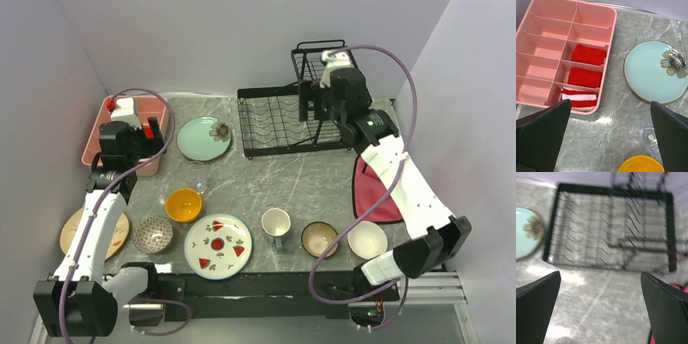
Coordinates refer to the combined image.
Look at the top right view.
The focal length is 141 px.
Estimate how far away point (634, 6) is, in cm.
49.8
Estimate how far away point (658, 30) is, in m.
0.483
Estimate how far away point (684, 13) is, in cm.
49.0
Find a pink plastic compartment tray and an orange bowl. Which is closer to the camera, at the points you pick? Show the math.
Pink plastic compartment tray: pixel (523, 64), depth ≈ 37.5 cm
Orange bowl: pixel (639, 164), depth ≈ 31.4 cm
Depths: 31.4 < 37.5
Closer: orange bowl
